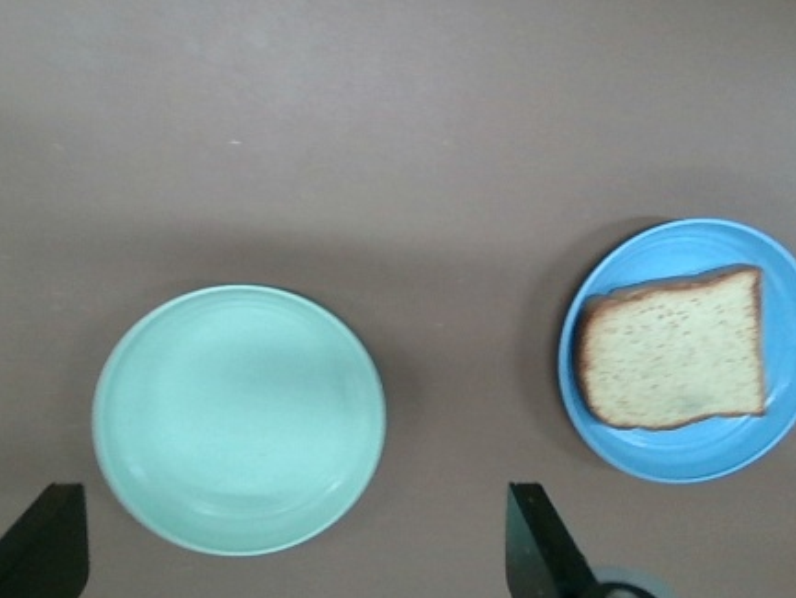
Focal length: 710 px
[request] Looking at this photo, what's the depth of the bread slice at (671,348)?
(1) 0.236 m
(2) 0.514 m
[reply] (2) 0.514 m
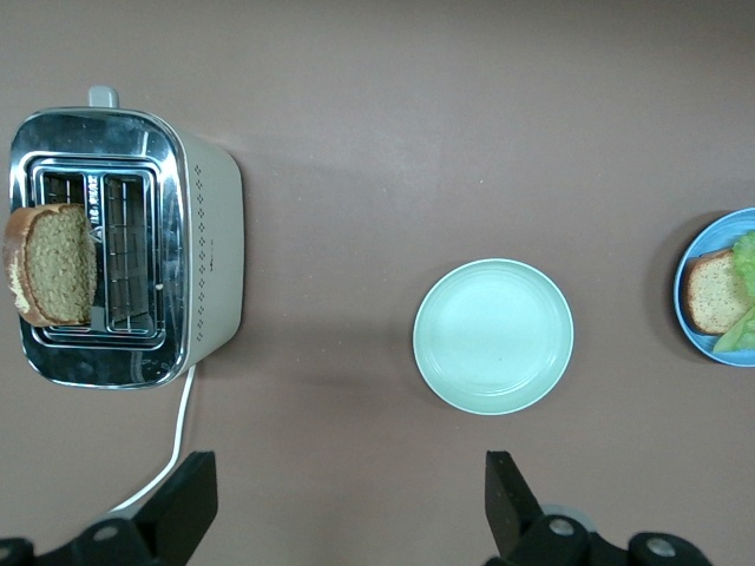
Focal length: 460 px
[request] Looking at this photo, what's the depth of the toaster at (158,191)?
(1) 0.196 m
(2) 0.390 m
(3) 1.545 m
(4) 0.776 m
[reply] (2) 0.390 m
